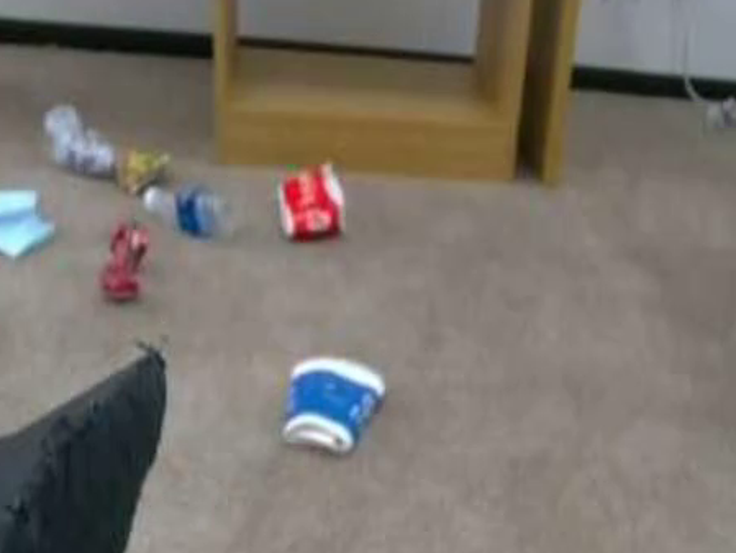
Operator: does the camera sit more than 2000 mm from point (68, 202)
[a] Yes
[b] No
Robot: b
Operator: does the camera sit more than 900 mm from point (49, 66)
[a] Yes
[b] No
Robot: a
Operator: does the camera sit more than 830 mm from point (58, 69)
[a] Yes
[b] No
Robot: a
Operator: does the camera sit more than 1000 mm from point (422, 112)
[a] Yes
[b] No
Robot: a
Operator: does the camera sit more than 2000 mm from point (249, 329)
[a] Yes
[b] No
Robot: b
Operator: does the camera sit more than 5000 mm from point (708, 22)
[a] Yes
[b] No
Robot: b
